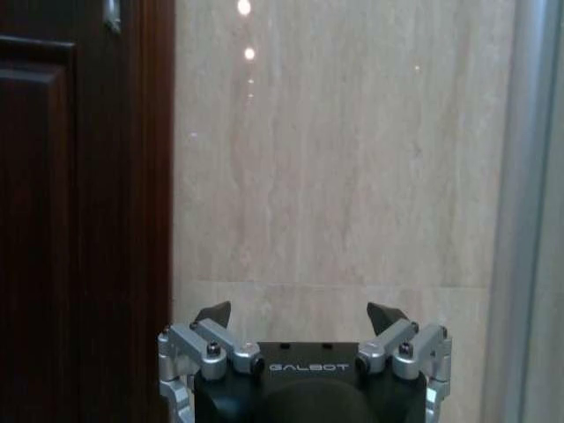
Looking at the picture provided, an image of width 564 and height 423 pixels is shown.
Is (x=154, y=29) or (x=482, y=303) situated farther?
(x=482, y=303)

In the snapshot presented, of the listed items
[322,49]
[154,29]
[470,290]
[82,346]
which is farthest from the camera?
[82,346]

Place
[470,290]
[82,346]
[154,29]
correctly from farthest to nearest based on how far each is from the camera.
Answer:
1. [82,346]
2. [470,290]
3. [154,29]

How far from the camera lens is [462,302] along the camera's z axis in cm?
44.8

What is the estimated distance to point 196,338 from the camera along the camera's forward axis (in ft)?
0.448

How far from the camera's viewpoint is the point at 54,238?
1.598 feet

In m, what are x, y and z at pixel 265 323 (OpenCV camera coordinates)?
(-0.028, 0.120, 0.423)

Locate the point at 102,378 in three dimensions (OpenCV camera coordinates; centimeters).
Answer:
(-33.3, 22.3, 51.3)

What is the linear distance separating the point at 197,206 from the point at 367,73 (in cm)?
28.6

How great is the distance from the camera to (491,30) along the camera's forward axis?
0.427 m

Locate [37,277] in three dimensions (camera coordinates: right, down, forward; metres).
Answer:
(-0.433, 0.080, 0.491)

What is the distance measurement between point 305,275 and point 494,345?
31.5 centimetres

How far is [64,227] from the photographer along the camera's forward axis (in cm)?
48.7

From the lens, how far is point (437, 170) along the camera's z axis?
434 millimetres

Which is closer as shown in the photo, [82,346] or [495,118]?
[495,118]

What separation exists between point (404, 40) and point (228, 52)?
0.259m

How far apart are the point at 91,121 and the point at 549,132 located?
2.331ft

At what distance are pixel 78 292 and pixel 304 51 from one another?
0.491 metres

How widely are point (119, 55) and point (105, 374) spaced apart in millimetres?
425

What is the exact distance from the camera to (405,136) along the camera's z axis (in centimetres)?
42.6

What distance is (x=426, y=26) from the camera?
0.418 m

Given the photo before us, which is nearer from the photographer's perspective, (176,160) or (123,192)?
(176,160)

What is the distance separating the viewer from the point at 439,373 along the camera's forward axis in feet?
0.500
